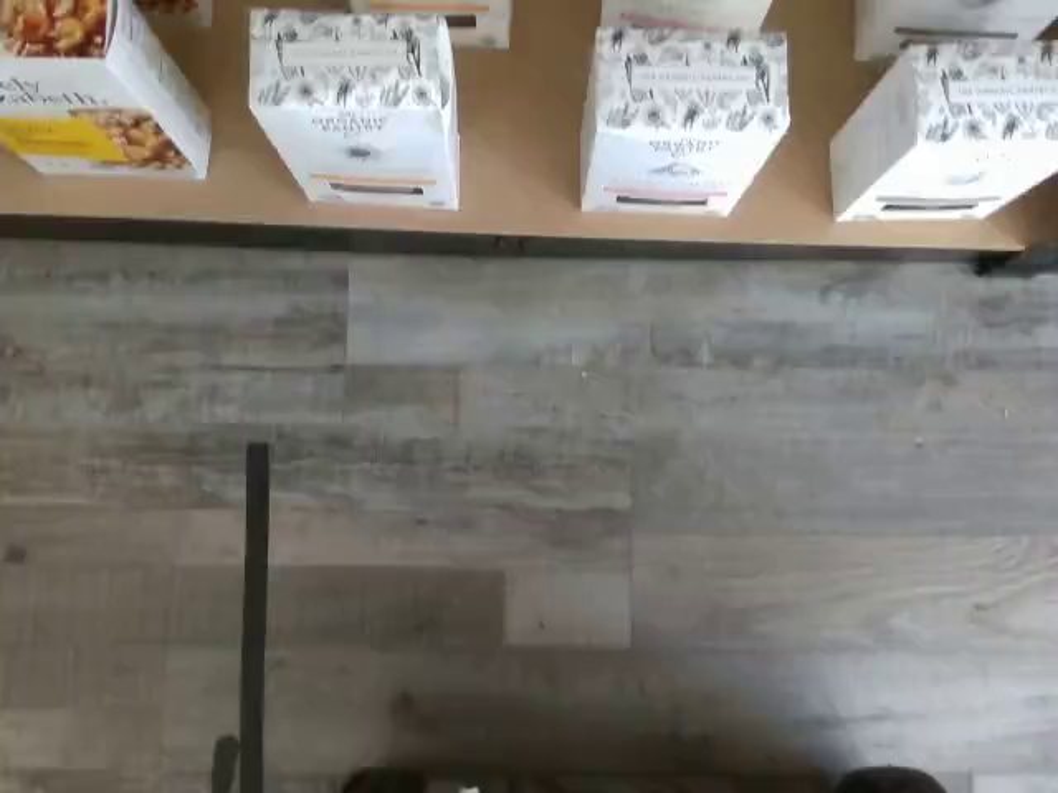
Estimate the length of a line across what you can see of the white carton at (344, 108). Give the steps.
Physical size ~ 12.7 cm
Edges: (250, 105), (455, 112)
Size in pixels = sqrt((455 - 250)**2 + (112 - 105)**2) = 205 px
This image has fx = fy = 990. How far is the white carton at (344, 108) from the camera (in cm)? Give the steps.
Depth = focal length * physical size / size in pixels = 990 * 12.7 / 205 = 61.3 cm
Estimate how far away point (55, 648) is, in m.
0.824
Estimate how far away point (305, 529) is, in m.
0.839
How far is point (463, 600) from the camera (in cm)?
83.4
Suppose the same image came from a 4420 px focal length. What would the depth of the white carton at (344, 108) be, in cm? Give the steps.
Depth = focal length * physical size / size in pixels = 4420 * 12.7 / 205 = 273.8 cm
